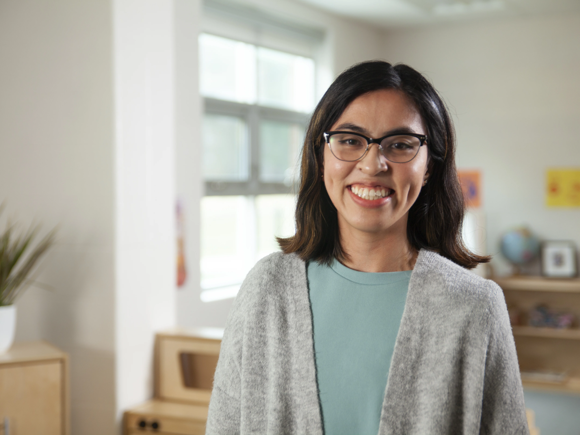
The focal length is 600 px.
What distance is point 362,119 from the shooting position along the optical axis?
1.01 meters

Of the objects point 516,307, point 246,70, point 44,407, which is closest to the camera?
point 44,407

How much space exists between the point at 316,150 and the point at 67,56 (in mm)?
1761

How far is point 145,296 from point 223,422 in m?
1.50

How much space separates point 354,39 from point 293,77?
32.9 inches

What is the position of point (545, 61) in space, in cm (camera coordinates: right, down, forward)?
(230, -140, 541)

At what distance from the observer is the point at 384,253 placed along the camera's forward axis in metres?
1.06

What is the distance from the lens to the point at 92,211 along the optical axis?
2437mm

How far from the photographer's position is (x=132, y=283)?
2.48m

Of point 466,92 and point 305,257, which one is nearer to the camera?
point 305,257

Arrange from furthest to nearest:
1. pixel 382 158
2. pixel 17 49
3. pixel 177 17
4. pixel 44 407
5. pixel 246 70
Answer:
pixel 246 70 → pixel 177 17 → pixel 17 49 → pixel 44 407 → pixel 382 158

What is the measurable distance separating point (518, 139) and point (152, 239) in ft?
13.4

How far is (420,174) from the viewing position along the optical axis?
3.37 ft

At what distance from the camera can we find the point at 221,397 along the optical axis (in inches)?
44.8

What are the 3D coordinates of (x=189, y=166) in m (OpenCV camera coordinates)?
(-0.64, -0.32, 3.80)

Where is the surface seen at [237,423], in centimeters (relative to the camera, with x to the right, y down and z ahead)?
(-10, 38, 112)

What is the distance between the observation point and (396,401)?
3.14 feet

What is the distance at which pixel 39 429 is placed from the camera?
7.24ft

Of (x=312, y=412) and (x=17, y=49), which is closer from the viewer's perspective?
(x=312, y=412)

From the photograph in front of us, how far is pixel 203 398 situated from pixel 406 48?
14.8 feet

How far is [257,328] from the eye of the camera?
1104 mm

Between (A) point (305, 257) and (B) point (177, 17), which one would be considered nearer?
(A) point (305, 257)

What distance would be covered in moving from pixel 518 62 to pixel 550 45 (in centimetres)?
29
